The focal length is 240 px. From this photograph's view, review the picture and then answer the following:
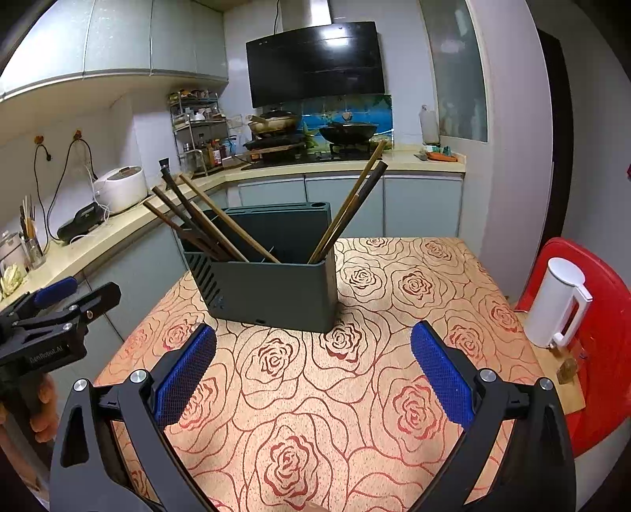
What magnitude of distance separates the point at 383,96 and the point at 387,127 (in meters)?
0.216

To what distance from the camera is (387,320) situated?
0.335 meters

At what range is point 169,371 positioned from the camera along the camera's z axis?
0.235 feet

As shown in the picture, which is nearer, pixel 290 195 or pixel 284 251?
pixel 284 251

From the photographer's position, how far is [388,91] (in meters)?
1.222

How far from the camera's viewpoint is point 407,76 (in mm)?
1131

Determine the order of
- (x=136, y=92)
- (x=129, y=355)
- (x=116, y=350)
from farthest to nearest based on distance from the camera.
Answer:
1. (x=136, y=92)
2. (x=116, y=350)
3. (x=129, y=355)

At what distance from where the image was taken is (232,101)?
144.6 centimetres

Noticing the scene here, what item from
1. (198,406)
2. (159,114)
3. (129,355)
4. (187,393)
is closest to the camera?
(187,393)

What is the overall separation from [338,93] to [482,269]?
1312mm

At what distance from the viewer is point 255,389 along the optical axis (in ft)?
0.842

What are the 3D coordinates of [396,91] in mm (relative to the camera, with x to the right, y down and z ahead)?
(526, -1060, 1209)

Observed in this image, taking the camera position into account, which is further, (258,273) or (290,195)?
(290,195)

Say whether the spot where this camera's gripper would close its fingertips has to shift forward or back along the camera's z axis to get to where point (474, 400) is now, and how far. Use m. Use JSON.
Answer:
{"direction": "back", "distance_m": 0.073}

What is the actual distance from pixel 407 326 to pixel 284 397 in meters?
0.193

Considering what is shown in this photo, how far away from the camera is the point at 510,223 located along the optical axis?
694mm

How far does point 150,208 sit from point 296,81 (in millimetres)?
1414

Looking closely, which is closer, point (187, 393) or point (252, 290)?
point (187, 393)

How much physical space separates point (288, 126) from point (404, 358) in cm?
129.8

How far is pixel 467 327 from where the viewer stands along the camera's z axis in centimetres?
29.0

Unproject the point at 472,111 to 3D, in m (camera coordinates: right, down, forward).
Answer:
(0.656, -0.606, 0.702)

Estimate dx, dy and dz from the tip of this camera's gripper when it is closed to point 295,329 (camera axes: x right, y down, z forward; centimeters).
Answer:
(-2.8, 6.6, 21.0)

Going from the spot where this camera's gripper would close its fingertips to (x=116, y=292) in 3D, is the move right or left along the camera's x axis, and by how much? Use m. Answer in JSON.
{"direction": "left", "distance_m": 0.150}

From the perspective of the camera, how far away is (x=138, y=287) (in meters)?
0.692

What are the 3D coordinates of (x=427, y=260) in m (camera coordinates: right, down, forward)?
(0.231, 0.004, 0.456)

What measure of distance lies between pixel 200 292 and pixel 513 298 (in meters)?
1.218

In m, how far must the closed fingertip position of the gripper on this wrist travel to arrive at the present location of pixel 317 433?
0.160
